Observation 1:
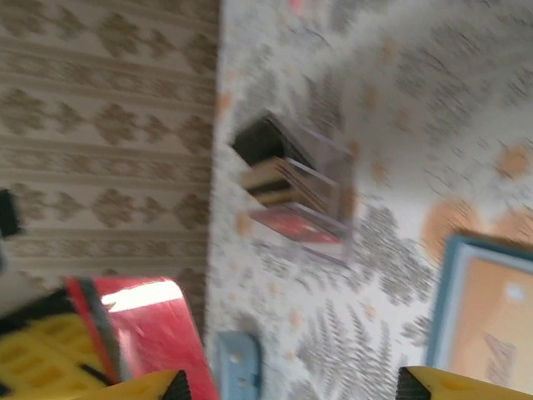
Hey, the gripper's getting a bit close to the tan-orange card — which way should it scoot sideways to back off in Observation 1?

Left.

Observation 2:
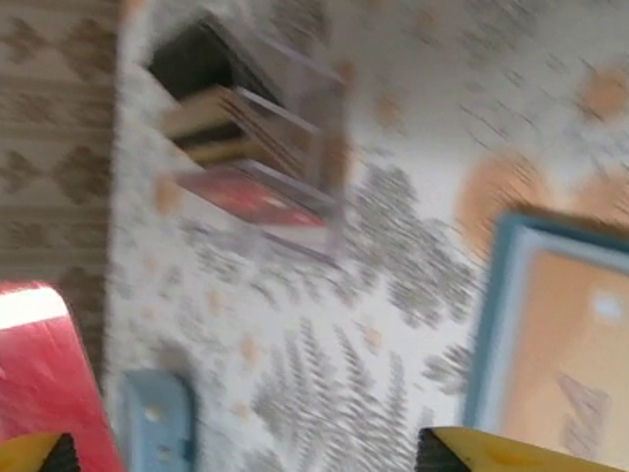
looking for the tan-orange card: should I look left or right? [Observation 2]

Right.

